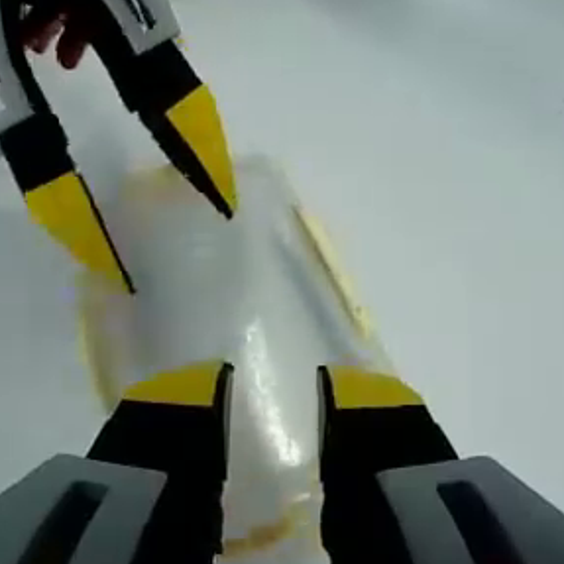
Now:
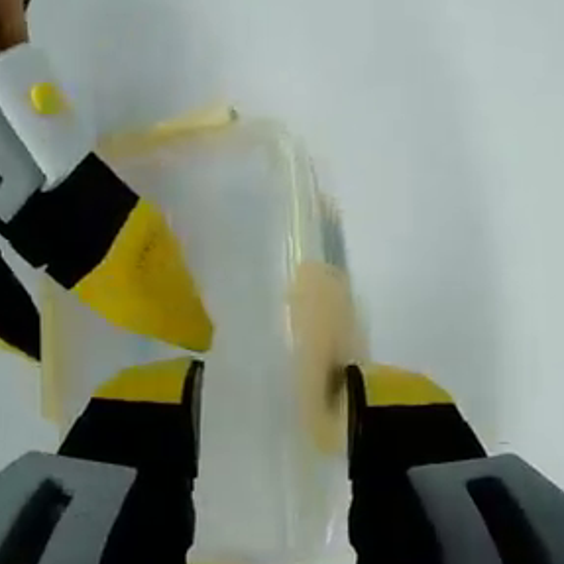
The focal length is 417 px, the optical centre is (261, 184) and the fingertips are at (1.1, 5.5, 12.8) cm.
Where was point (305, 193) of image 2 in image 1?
[286, 212]
